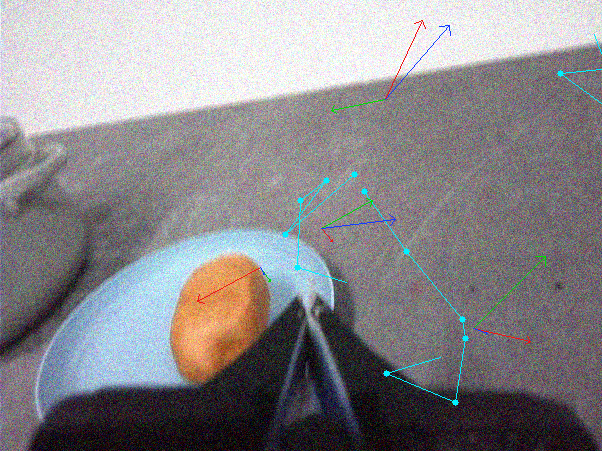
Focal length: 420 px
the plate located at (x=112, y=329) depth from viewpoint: 32 centimetres
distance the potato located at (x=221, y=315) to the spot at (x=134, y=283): 15 centimetres
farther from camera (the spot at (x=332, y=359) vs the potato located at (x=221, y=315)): the potato located at (x=221, y=315)
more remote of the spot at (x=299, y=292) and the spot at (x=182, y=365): the spot at (x=299, y=292)
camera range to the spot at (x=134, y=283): 35 centimetres
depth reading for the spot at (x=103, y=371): 29 centimetres
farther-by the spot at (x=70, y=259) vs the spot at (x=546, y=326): 11 centimetres
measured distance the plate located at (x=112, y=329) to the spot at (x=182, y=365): 12 centimetres
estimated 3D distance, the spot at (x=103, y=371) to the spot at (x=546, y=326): 28 centimetres
